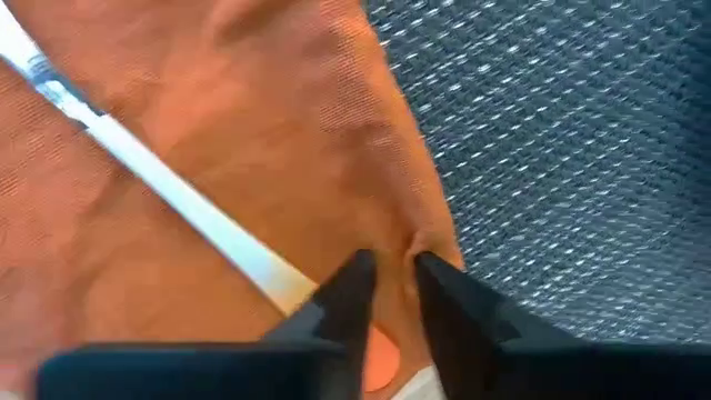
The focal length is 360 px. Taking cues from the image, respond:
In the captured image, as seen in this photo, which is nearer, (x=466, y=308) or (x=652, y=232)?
(x=466, y=308)

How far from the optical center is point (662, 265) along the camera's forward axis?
0.16 metres

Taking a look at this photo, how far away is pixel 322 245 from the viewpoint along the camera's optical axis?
111mm

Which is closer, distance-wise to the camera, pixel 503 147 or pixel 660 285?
pixel 503 147

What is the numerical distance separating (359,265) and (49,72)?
3.39 inches

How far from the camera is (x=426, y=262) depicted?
3.72 inches

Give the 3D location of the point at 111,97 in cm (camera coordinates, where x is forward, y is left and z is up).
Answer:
(8.8, 6.1, 2.6)

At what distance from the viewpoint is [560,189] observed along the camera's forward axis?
0.13 m

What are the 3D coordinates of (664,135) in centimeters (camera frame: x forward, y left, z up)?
(13.4, -11.6, 2.6)

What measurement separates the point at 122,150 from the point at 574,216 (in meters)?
0.15

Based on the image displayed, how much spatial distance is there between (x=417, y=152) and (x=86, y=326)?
109 mm

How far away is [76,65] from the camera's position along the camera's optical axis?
8.4 centimetres

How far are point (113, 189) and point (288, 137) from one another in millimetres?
48

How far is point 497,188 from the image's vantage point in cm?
12.4

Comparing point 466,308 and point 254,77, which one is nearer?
point 466,308

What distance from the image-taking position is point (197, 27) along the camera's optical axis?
8.7 centimetres

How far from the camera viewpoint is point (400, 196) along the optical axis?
0.11 meters
